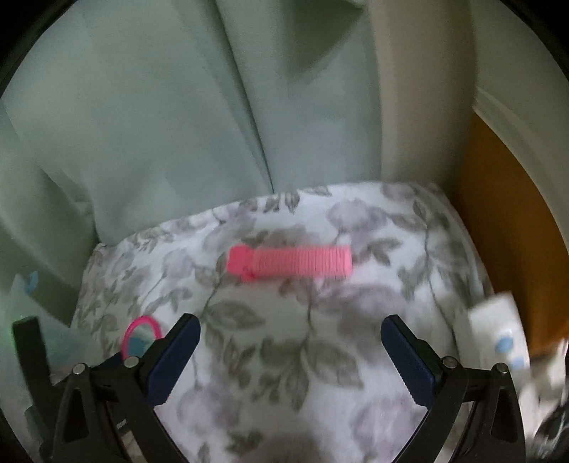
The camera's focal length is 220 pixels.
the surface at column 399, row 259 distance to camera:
17 cm
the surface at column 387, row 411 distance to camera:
11 cm
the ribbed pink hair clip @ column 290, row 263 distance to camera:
18 cm
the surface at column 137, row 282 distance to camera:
25 cm
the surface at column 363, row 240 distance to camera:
19 cm
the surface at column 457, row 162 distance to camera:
17 cm
